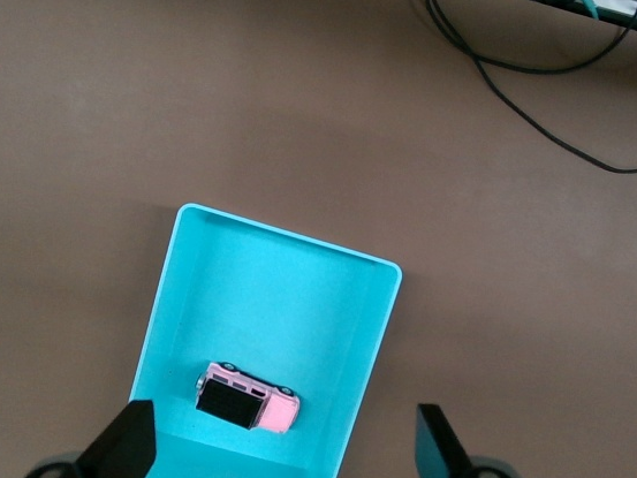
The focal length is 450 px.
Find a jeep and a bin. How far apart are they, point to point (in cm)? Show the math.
Jeep: pixel (250, 396), depth: about 51.8 cm
Bin: pixel (271, 301), depth: about 56.2 cm
Offset across the image: about 10.8 cm
Depth offset = 56.2 - 51.8 = 4.4 cm
Total distance = sqrt(offset across the image^2 + depth offset^2) = sqrt(10.8^2 + 4.4^2) = 11.7 cm
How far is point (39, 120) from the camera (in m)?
0.530
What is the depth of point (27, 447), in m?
0.573
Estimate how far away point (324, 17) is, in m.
0.529
